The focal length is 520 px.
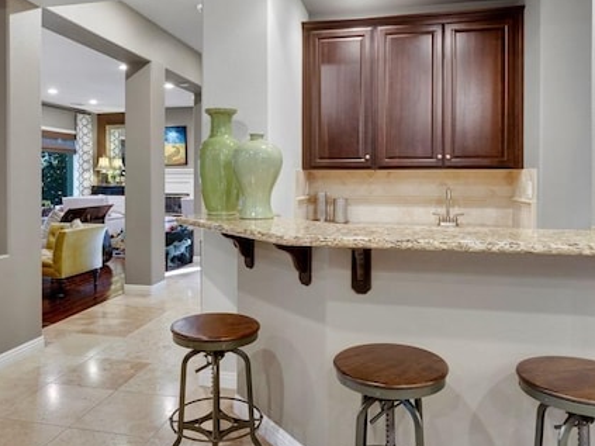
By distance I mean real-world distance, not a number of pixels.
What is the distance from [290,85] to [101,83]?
219 inches

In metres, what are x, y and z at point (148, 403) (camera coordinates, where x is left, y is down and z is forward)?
(0.86, 1.03, 2.95)

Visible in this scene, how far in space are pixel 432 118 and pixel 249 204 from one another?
222cm

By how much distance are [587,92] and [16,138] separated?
3.82 meters

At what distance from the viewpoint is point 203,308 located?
10.2 ft

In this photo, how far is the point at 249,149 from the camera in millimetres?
2328

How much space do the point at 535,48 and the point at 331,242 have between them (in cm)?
272

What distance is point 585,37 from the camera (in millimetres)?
3493

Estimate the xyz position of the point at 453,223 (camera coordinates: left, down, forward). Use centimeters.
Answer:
(-126, -1, 441)

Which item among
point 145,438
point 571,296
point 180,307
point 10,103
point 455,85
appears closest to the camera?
point 571,296

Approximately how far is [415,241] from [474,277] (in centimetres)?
48

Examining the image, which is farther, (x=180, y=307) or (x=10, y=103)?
(x=180, y=307)

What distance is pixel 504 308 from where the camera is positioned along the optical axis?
208 centimetres

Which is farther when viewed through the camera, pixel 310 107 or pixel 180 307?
pixel 180 307

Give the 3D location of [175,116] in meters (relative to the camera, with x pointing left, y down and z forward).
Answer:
(2.61, -2.28, 10.70)

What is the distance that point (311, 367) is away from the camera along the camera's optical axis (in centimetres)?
228

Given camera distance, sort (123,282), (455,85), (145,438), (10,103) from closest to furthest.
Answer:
(145,438) → (10,103) → (455,85) → (123,282)

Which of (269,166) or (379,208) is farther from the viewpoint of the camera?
(379,208)

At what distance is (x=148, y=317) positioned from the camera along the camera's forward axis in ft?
15.4

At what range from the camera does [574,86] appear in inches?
139

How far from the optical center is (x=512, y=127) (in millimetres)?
3995

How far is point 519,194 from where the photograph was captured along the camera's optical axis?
13.7ft

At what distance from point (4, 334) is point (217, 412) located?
6.65ft
